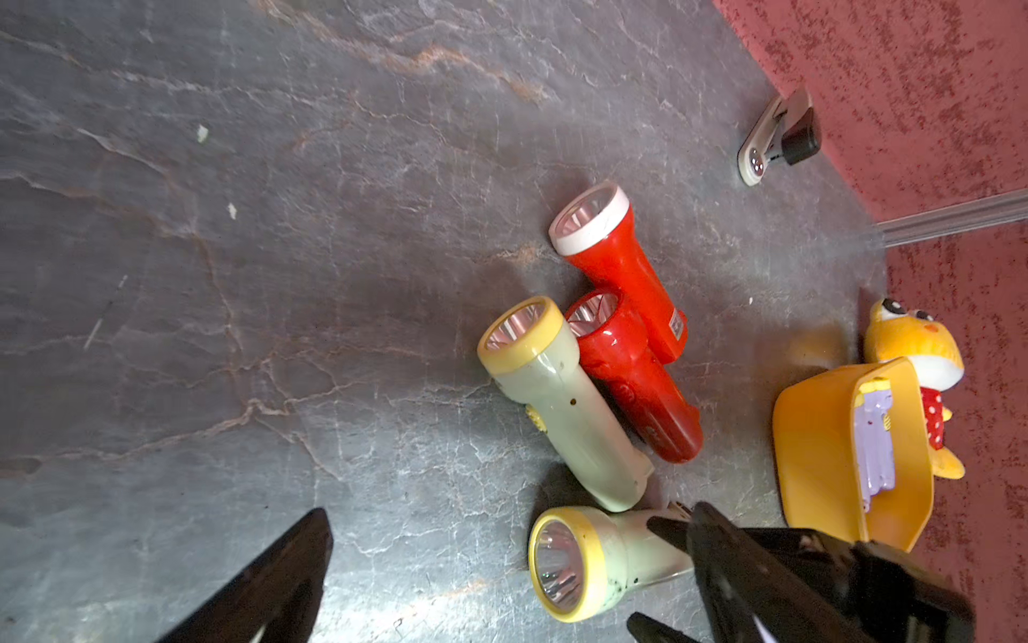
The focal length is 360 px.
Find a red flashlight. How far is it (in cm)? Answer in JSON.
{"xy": [619, 360], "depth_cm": 19.7}
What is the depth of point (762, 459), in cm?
34.3
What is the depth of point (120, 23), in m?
0.130
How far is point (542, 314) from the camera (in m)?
0.166
